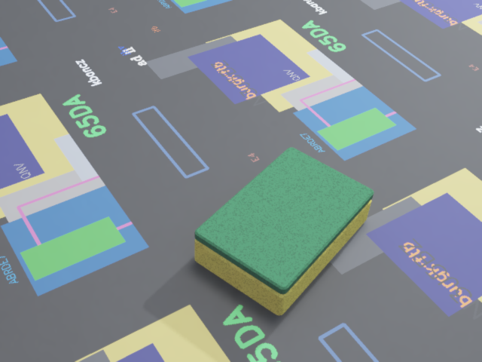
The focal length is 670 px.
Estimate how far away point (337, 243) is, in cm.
37.8
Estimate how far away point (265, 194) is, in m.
0.384
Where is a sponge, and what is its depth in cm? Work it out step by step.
Position in the image: (282, 228)
Edge pixels: (242, 188), (326, 263)
Size in the image = √((326 - 242)² + (263 - 188)²) = 113 px
Real size ≈ 6.4 cm
Distance from the camera = focal length × real size / size in the image = 670 × 6.4 / 113 = 37.9 cm
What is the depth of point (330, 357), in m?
0.340
